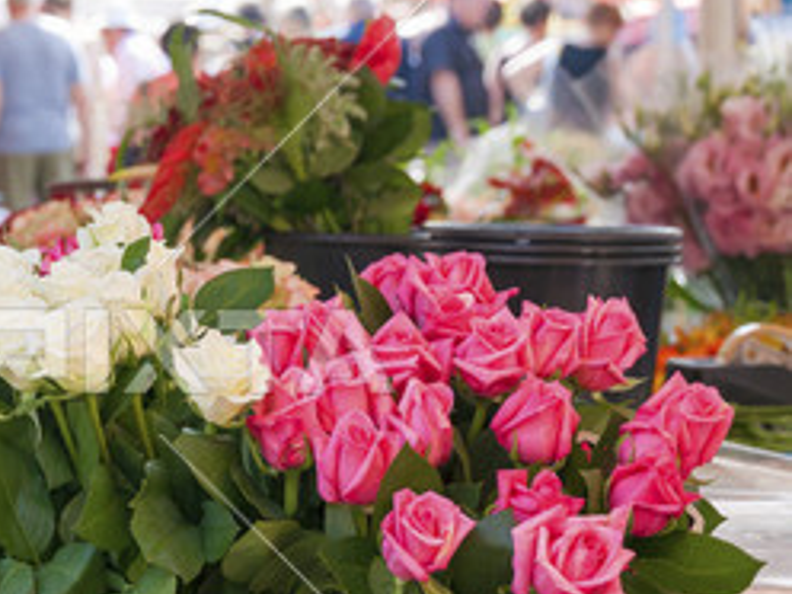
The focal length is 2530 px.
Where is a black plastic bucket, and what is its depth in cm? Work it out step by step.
Pixel: (573, 266)
Edge pixels: (426, 231), (665, 289)
Span in pixels = √((665 − 426)² + (289 − 231)²) = 246 px
True span ≈ 27.6 cm
Depth = focal length × true span ÷ span in pixels = 2530 × 27.6 ÷ 246 = 283.9 cm
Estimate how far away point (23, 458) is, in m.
2.276
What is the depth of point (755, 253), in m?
3.814
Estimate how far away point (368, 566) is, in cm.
215.6
